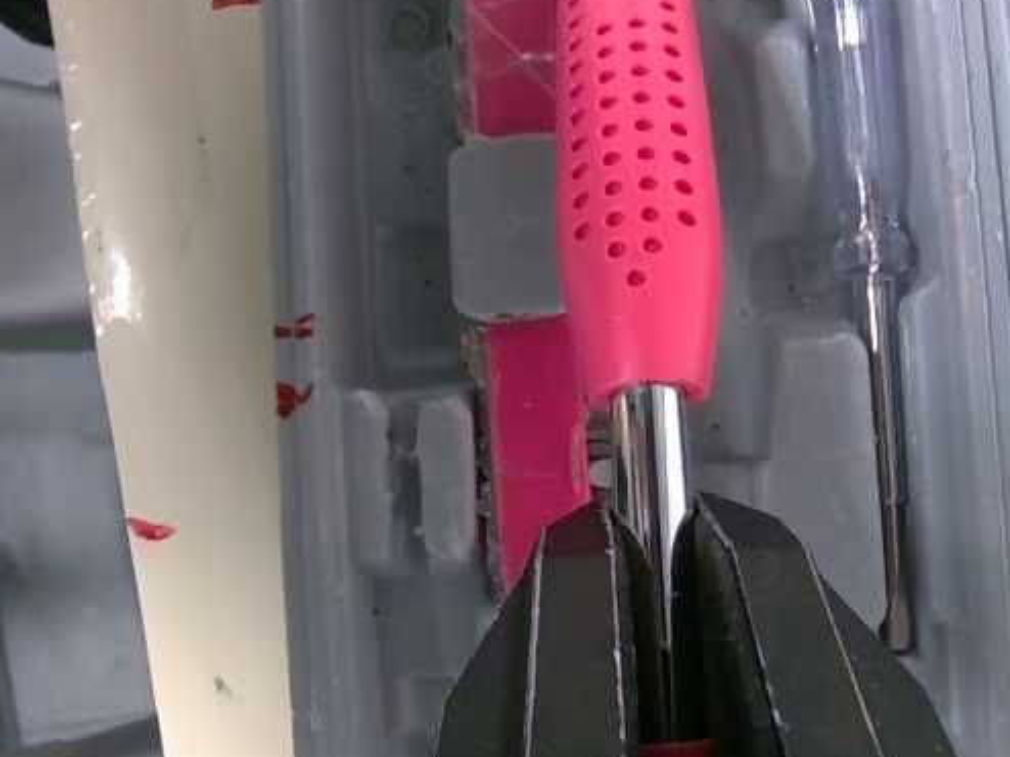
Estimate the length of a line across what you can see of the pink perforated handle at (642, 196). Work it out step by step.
True span ≈ 2.0 cm
Endpoints: (559, 196), (716, 196)
Span in the image = 716 − 559 = 157 px
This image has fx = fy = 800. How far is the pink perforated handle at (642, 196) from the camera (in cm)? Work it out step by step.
Distance from the camera = focal length × true span ÷ span in the image = 800 × 2.0 ÷ 157 = 10.2 cm
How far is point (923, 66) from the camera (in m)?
0.12
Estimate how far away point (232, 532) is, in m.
0.15
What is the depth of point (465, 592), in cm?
13.1
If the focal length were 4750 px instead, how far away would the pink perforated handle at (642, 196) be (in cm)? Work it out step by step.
Distance from the camera = focal length × true span ÷ span in the image = 4750 × 2.0 ÷ 157 = 60.5 cm
